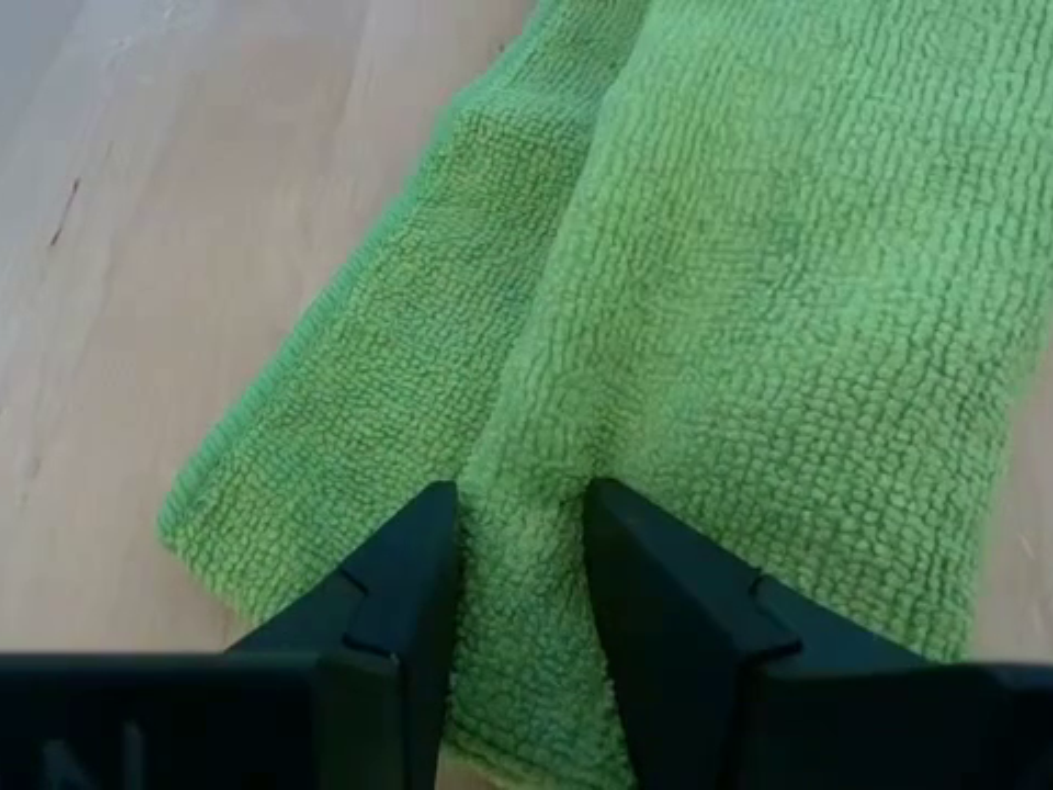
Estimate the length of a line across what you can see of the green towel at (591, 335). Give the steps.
Physical size ≈ 10.4 cm
Edges: (343, 267), (1003, 448)
Size in pixels = √((1003 − 343)² + (448 − 267)²) = 684 px
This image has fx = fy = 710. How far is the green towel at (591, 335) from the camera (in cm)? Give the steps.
Distance = focal length × physical size / size in pixels = 710 × 10.4 / 684 = 10.8 cm
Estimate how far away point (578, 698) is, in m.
0.091
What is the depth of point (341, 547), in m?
0.107
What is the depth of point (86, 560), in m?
0.114
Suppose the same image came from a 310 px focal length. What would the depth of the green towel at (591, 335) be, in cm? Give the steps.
Distance = focal length × physical size / size in pixels = 310 × 10.4 / 684 = 4.7 cm
